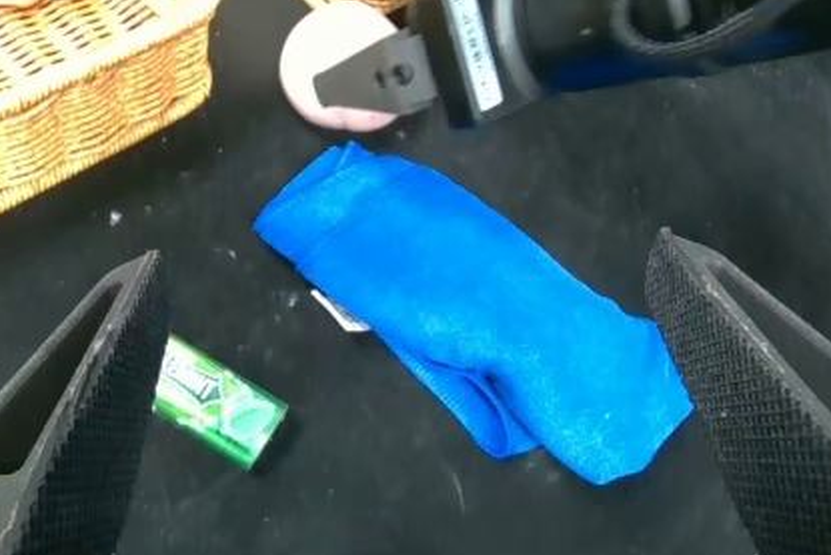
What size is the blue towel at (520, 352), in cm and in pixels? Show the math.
Actual size ≈ 19.7 cm
Edges: (287, 186), (656, 449)
Size in the image = sqrt((656 - 287)^2 + (449 - 186)^2) = 453 px
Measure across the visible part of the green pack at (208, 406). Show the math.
Actual size ≈ 2.9 cm
Edges: (192, 434), (231, 370)
Size in the image = sqrt((231 - 192)^2 + (434 - 370)^2) = 75 px
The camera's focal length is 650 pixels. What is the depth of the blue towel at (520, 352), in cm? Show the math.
Distance from the camera = focal length * actual size / size in the image = 650 * 19.7 / 453 = 28.3 cm
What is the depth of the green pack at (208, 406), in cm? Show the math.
Distance from the camera = focal length * actual size / size in the image = 650 * 2.9 / 75 = 25.1 cm
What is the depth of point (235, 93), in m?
0.35
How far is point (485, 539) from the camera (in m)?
0.28
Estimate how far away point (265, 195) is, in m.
0.33
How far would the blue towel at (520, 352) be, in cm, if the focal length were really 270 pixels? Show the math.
Distance from the camera = focal length * actual size / size in the image = 270 * 19.7 / 453 = 11.7 cm
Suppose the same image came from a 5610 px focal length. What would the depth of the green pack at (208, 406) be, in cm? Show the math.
Distance from the camera = focal length * actual size / size in the image = 5610 * 2.9 / 75 = 216.9 cm
